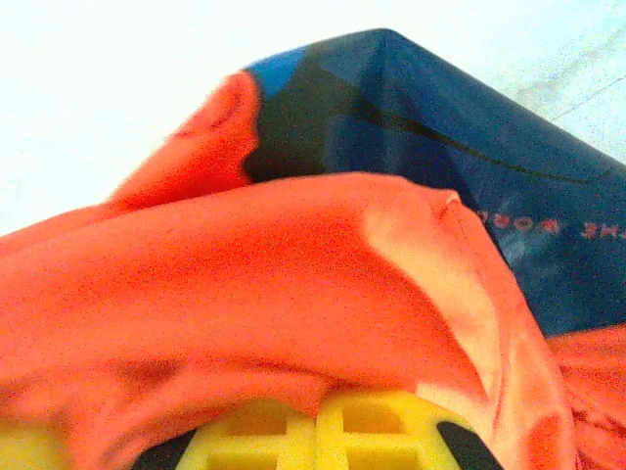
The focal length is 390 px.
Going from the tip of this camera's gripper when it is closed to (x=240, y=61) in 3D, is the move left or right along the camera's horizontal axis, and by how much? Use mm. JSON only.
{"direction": "left", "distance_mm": 44}

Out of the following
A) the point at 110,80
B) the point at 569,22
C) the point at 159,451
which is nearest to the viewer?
the point at 159,451

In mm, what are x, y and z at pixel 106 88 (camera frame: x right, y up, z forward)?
(-161, 118, 304)

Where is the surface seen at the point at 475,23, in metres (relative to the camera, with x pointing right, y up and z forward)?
(0.076, 0.097, 0.173)

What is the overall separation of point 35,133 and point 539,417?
43.2cm

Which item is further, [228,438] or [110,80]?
[110,80]

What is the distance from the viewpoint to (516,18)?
16.5cm

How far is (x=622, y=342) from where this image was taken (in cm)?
12.8

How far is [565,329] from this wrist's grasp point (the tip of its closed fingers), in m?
0.098

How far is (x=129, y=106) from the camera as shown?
0.290 m

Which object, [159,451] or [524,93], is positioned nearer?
[159,451]

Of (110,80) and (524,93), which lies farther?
(110,80)

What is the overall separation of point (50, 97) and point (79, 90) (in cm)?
4.5

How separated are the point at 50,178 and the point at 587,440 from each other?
412 millimetres

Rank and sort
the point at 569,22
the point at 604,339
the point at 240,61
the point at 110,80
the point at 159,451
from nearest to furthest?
the point at 159,451 < the point at 604,339 < the point at 569,22 < the point at 240,61 < the point at 110,80

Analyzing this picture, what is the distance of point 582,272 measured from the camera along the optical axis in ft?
0.414

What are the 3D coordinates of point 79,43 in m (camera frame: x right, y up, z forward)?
(-0.193, 0.163, 0.321)

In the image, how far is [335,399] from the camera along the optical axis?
71 mm

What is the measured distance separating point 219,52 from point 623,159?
0.224m

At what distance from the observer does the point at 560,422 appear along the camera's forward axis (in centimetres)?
13.4

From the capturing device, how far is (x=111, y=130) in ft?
0.986

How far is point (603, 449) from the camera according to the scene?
139mm

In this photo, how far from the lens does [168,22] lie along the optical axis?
26.9 centimetres

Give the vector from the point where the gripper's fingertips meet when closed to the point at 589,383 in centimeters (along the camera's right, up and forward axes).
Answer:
(9.8, -1.7, 4.2)

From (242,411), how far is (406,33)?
0.615ft

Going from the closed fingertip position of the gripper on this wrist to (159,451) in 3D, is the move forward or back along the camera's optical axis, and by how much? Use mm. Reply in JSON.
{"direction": "back", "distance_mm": 36}
